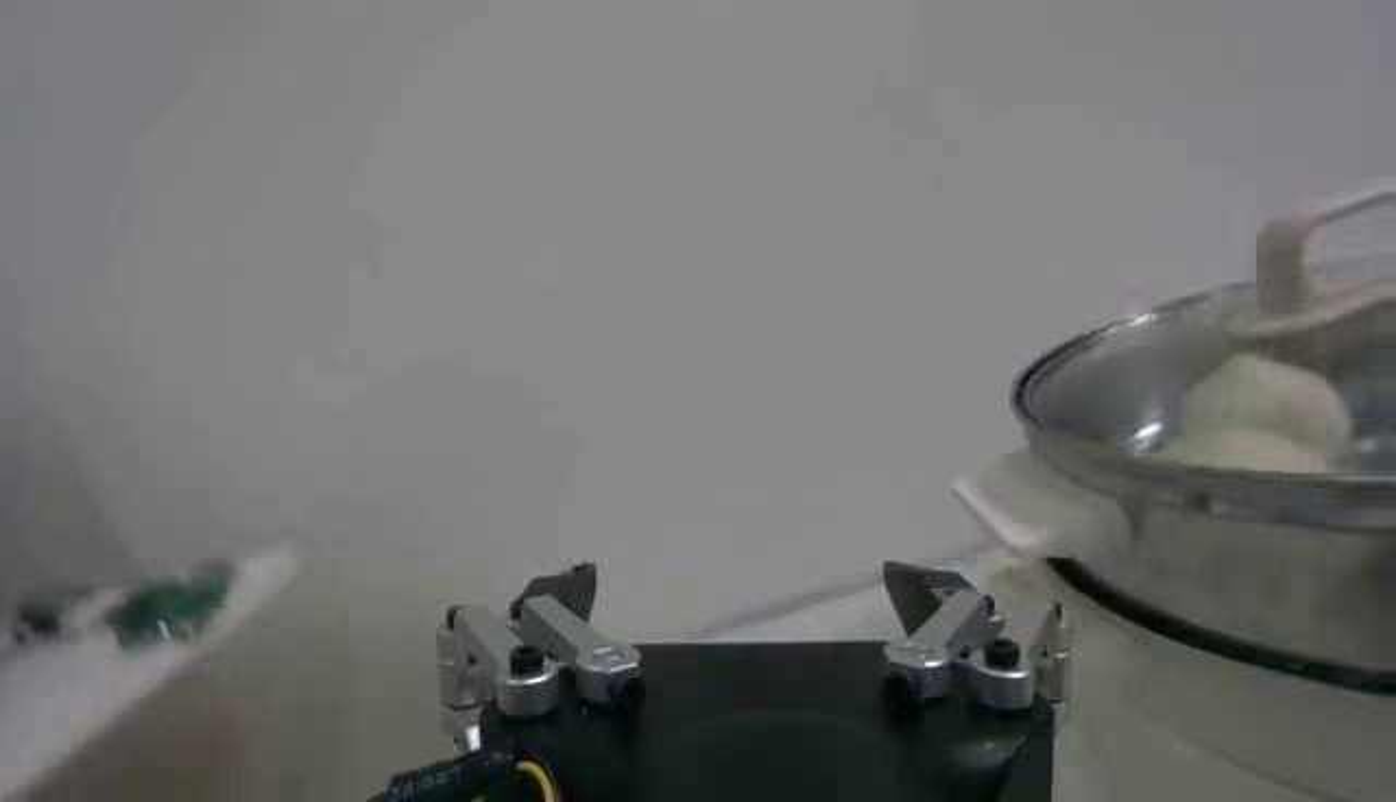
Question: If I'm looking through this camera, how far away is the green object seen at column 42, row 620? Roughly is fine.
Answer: 52 centimetres

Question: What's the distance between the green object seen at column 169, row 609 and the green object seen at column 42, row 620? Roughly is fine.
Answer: 15 centimetres

